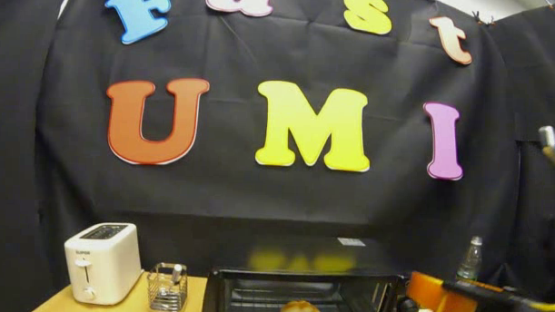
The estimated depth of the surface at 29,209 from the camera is 0.582 m.
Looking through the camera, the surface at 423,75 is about 0.873 m away.
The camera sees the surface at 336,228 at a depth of 0.765 m.
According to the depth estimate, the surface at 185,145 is 0.749 m from the camera.
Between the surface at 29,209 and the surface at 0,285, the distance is 0.262 m.
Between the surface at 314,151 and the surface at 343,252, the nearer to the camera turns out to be the surface at 343,252.
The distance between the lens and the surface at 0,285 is 0.414 m.
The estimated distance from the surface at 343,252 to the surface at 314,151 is 0.396 m.
